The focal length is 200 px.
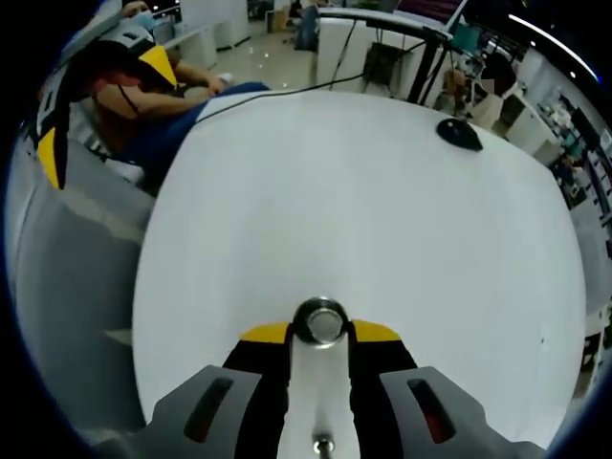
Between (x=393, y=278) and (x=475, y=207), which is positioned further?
(x=475, y=207)

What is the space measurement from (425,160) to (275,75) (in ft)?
7.813

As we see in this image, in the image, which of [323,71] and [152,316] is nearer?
[152,316]

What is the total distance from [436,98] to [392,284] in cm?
192.6

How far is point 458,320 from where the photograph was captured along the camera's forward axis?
0.153 m

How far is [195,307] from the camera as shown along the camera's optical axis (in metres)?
0.156

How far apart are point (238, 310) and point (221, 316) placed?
18 mm

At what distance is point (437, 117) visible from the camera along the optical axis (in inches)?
11.65

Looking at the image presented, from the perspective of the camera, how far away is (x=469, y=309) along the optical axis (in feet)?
0.517

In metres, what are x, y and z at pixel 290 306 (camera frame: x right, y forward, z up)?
(-0.019, 0.162, -0.061)

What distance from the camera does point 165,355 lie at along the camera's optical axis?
133 mm

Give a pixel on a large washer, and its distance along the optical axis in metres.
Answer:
(320,322), 0.120 metres

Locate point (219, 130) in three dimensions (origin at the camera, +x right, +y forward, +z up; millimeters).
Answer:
(-140, 253, 155)

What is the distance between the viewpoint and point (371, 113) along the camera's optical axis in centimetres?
27.7

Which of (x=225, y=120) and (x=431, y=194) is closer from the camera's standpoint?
(x=431, y=194)

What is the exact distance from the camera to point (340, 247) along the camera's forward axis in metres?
0.184

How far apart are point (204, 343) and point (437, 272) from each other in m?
0.233

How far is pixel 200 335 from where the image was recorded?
0.146 m
